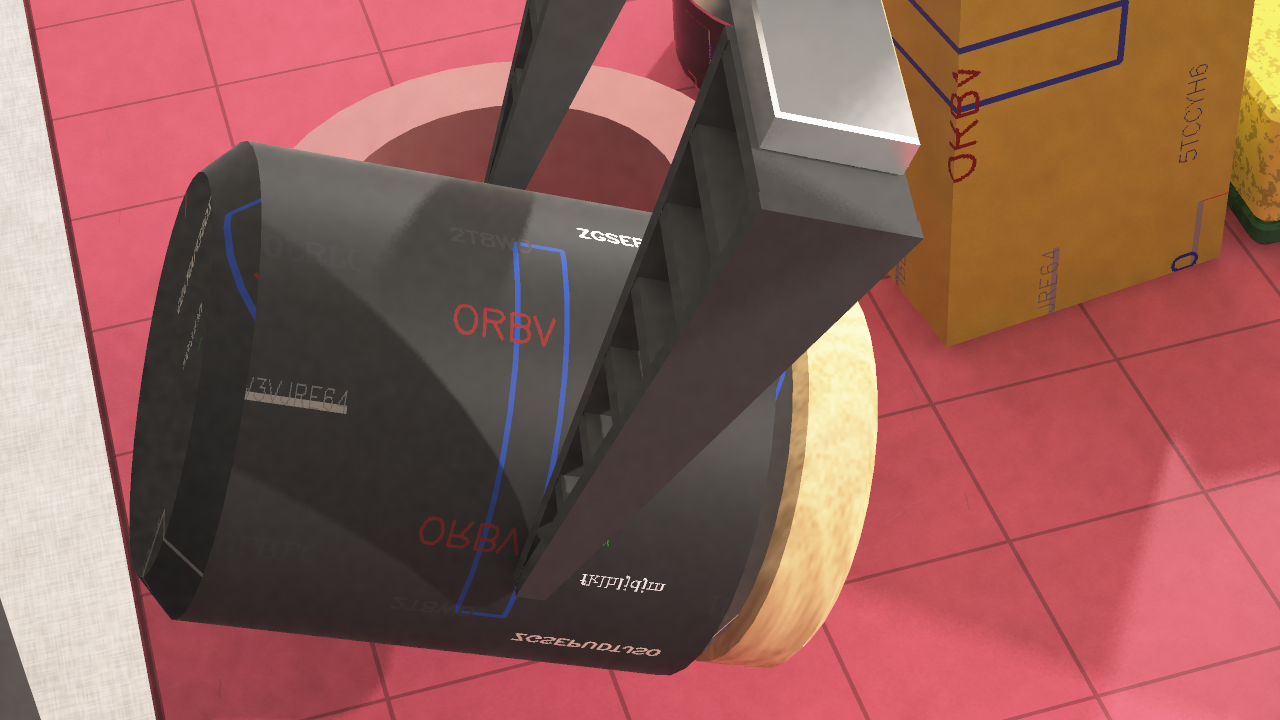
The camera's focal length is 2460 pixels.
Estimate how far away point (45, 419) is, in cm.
166.4
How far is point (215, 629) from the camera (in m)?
0.507
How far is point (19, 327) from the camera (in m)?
1.736
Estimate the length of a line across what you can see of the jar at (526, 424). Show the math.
Physical size ≈ 12.3 cm
Opposite edges: (143, 370), (872, 474)
Apparent size = √((872 - 143)² + (474 - 370)²) = 736 px
